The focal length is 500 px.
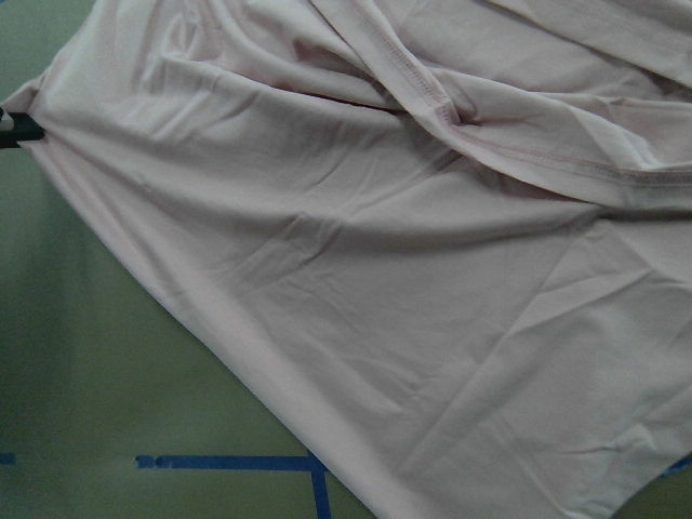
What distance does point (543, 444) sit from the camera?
0.278 meters

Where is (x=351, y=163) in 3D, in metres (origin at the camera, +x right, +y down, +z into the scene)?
(0.003, -0.058, 0.308)

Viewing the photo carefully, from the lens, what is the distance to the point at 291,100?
32.0 cm

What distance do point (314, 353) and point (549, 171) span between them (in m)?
0.180

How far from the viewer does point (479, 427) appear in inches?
11.41

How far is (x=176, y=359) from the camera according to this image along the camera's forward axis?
0.369 m

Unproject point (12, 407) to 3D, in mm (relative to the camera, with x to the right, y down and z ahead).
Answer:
(-295, 131, 438)

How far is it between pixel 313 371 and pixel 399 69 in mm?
196

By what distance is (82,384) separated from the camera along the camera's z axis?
406 mm

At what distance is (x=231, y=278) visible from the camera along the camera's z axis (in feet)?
1.128

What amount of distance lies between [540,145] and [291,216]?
0.507 ft

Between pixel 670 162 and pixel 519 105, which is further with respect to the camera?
pixel 519 105

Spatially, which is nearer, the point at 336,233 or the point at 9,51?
the point at 336,233

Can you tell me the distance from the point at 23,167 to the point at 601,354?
45.0 centimetres

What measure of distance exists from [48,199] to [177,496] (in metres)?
0.258

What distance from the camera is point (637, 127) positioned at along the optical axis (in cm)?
25.4

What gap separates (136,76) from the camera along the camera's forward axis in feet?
1.198

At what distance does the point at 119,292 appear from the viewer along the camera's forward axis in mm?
385

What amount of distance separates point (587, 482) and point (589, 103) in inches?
7.99

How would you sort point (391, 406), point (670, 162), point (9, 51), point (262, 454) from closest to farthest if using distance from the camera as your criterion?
point (670, 162)
point (391, 406)
point (262, 454)
point (9, 51)

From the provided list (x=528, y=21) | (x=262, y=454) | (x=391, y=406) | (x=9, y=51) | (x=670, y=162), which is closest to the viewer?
(x=670, y=162)

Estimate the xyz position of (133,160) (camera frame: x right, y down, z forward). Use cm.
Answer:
(-15.8, -7.2, 37.0)

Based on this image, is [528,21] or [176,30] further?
[176,30]
